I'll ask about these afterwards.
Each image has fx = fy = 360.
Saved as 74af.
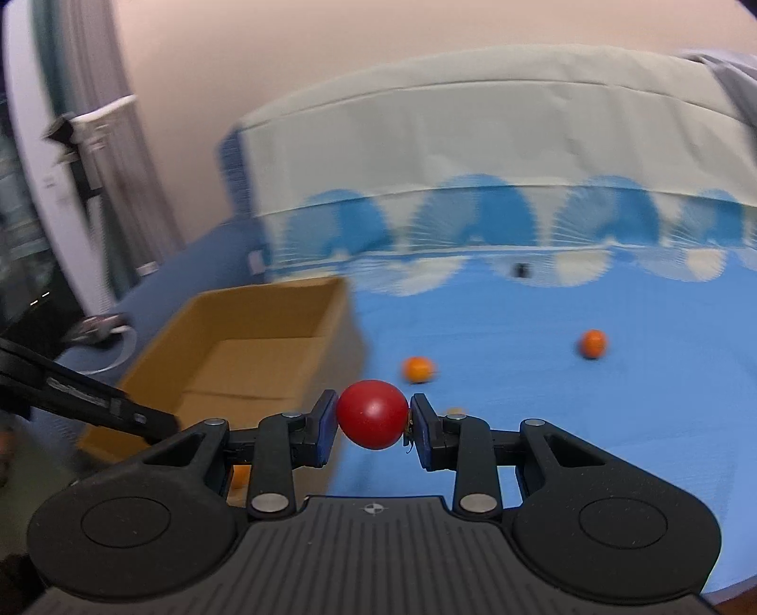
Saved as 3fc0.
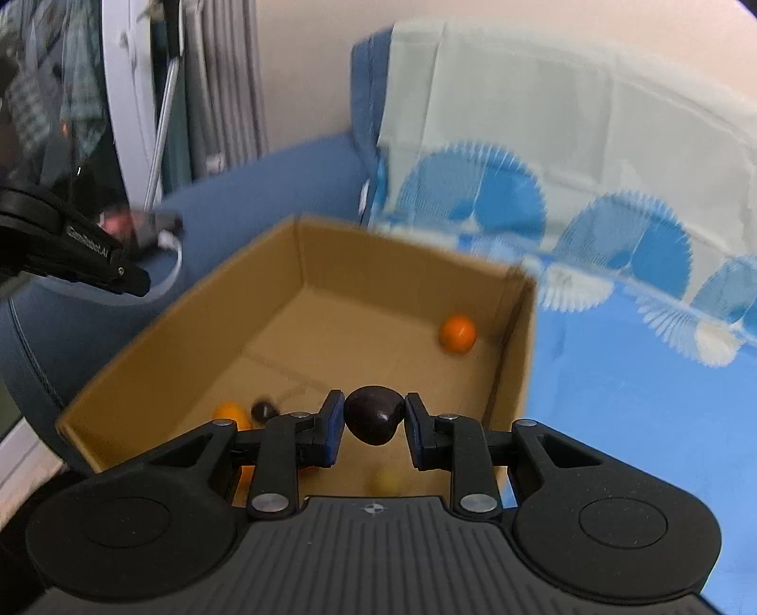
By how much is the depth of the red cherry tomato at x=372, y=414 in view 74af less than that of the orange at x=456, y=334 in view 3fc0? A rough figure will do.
0.24 m
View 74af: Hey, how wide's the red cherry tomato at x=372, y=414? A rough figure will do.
0.03 m
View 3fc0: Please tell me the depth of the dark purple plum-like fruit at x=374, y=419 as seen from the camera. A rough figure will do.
0.12 m
